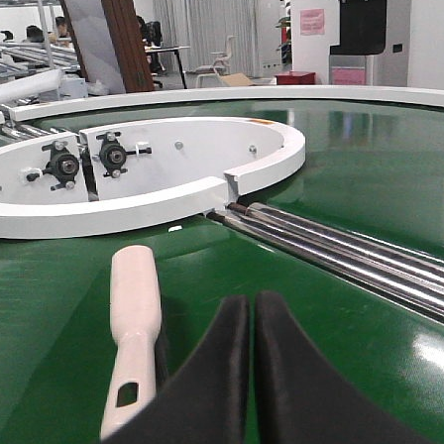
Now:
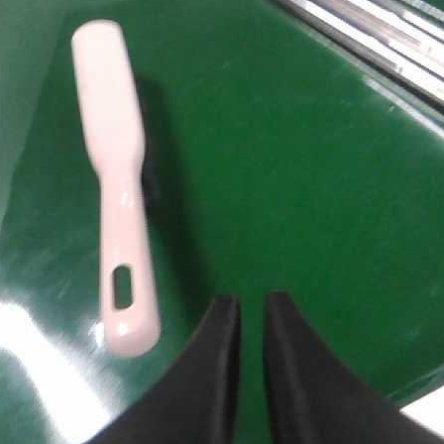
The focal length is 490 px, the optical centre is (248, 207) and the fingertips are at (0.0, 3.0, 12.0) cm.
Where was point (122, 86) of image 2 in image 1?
[148, 282]
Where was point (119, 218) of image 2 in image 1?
[132, 356]
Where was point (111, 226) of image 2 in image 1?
[123, 361]
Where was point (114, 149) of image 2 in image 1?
[135, 319]
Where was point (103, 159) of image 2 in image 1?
[124, 325]
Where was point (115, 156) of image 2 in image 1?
[135, 322]
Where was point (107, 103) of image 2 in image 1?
[133, 292]
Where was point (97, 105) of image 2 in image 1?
[125, 294]
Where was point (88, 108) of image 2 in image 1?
[117, 297]
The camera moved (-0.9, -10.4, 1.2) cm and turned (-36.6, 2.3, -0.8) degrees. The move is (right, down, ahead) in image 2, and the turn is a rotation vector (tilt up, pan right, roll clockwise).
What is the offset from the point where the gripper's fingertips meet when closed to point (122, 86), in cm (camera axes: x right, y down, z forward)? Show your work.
Match in image 1: (148, 282)
Lens distortion: small
Corrected for the turn = (148, 282) rotated by (36.6, -2.3, 0.8) degrees = (115, -55)
Disparity in y = -55 − 86 = -141 px
Pixels from centre = -55 − 207 = -262 px
Depth = (focal length × move down − pixels from centre × move ahead) ÷ disparity = (490 × (-10.4) − (-262) × 1.2) ÷ (-141) = (-5096 − (-314.4)) ÷ (-141) = -4781.6 ÷ (-141) = 33.9 cm
Right of the camera = (x − centre x) × depth ÷ focal length = (122 − 248) × 33.9 ÷ 490 = -8.7 cm
Down from the camera = (y − centre y) × depth ÷ focal length = (86 − 207) × 33.9 ÷ 490 = -8.4 cm
Offset = (right, down, depth) − fingertips = (-8.7, -8.4, 33.9) − (0.0, 3.0, 12.0) = (-8.7, -11.4, 21.9) cm
Would closing now pinch that exact spot? no
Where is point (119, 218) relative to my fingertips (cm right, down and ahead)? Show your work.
Match in image 1: (132, 356)
Lens distortion: small
Corrected for the turn = (132, 356) rotated by (36.6, -2.3, 0.8) degrees = (108, 30)
Disparity in y = 30 − 218 = -188 px
Pixels from centre = 30 − 207 = -177 px
Depth = (focal length × move down − pixels from centre × move ahead) ÷ disparity = (490 × (-10.4) − (-177) × 1.2) ÷ (-188) = (-5096 − (-212.4)) ÷ (-188) = -4883.6 ÷ (-188) = 26.0 cm
Right of the camera = (x − centre x) × depth ÷ focal length = (119 − 248) × 26.0 ÷ 490 = -6.8 cm
Down from the camera = (y − centre y) × depth ÷ focal length = (218 − 207) × 26.0 ÷ 490 = 0.6 cm
Offset = (right, down, depth) − fingertips = (-6.8, 0.6, 26.0) − (0.0, 3.0, 12.0) = (-6.8, -2.4, 14.0) cm
Would closing now pinch that exact spot? no
